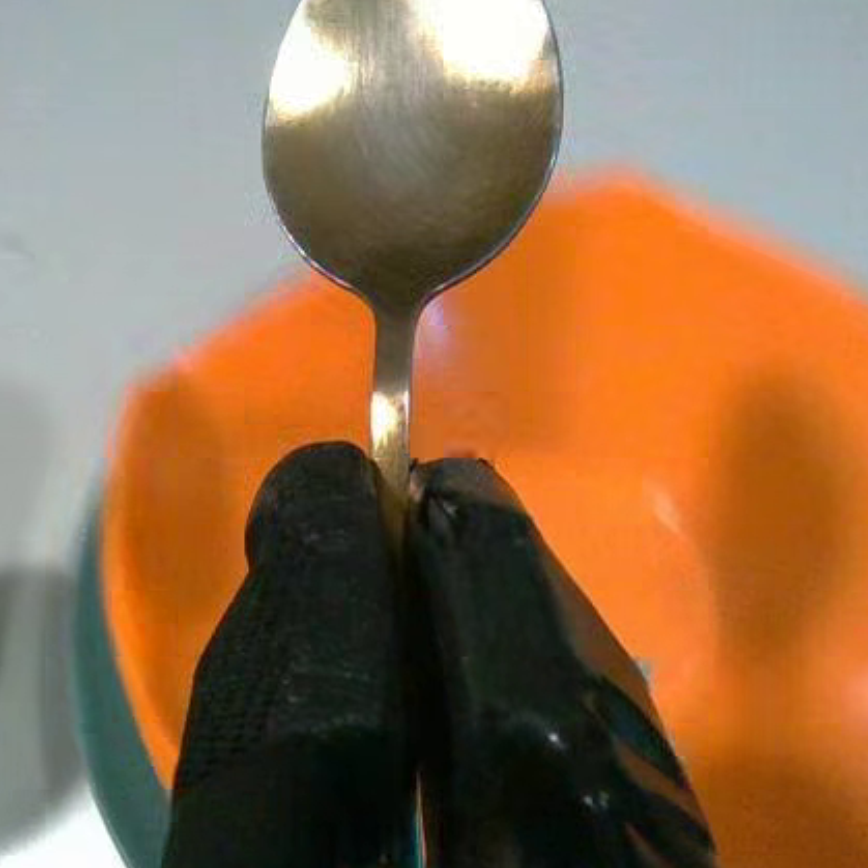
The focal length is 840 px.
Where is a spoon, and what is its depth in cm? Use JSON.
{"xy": [415, 112], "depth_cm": 11.2}
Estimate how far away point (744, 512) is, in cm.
20.1
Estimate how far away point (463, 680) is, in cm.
6.1
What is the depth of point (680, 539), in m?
0.208
